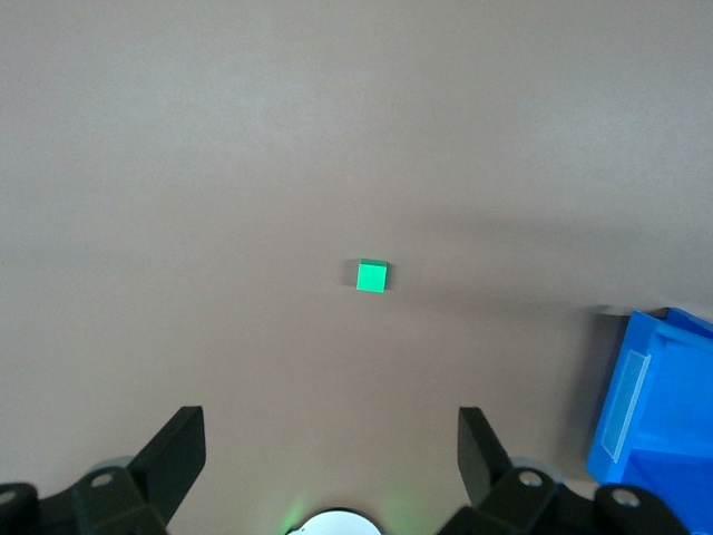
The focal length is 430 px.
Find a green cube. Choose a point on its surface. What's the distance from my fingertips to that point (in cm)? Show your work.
Where the fingertips would meet: at (332, 435), depth: about 16.4 cm
Green cube: at (372, 270), depth: about 55.6 cm
Forward = object depth - fingertip depth = 55.6 - 16.4 = 39.2 cm
Right of the fingertips: about 2.7 cm
Down from the fingertips: about -6.5 cm
Straight-line distance = sqrt(forward^2 + right^2 + down^2) = sqrt(39.2^2 + 2.7^2 + (-6.5)^2) = 39.8 cm
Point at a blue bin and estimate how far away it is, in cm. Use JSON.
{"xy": [652, 445], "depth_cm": 60.7}
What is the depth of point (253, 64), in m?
0.520
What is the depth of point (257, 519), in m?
0.697
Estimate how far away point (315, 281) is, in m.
0.589
